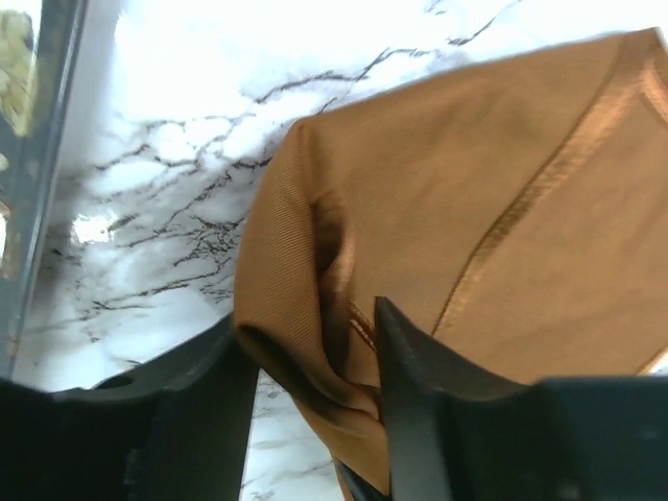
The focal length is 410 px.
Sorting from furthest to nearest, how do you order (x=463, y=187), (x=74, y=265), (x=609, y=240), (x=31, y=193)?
1. (x=609, y=240)
2. (x=463, y=187)
3. (x=74, y=265)
4. (x=31, y=193)

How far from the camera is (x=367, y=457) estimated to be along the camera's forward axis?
174mm

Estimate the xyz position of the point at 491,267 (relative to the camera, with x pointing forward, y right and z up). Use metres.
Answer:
(0.179, 0.068, -0.005)

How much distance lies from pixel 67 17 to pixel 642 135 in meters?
0.20

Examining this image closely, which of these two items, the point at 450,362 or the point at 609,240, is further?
the point at 609,240

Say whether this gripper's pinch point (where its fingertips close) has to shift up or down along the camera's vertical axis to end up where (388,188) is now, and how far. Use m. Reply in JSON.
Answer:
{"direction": "up", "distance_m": 0.043}

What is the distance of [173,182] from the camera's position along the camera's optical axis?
13.3 centimetres

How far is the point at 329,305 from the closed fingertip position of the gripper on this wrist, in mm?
5

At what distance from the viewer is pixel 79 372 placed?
152 millimetres

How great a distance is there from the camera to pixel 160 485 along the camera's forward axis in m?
0.07

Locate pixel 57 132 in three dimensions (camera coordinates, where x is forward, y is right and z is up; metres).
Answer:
(0.101, -0.070, 0.031)

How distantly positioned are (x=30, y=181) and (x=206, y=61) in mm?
59

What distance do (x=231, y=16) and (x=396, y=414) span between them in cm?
12.0

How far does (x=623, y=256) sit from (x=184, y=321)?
0.20 metres

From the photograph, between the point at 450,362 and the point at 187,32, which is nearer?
the point at 450,362

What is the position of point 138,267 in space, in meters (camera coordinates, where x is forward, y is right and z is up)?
(0.142, -0.069, -0.004)

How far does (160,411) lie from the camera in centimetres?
6.2

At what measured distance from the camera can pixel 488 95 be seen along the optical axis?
0.476 ft

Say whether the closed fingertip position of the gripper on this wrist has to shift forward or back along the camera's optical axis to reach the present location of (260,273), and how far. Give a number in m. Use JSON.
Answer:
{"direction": "back", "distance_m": 0.030}

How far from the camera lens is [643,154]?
172 millimetres

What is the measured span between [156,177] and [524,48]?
0.14 metres

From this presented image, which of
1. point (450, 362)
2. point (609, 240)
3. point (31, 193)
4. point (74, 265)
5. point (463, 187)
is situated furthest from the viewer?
point (609, 240)

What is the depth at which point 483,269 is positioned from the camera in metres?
0.18

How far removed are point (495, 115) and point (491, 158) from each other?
16mm

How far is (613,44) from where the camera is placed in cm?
15.4

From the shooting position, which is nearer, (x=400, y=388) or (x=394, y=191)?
(x=400, y=388)

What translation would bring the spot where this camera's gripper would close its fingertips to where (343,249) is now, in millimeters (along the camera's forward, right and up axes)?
(2, 9, 21)
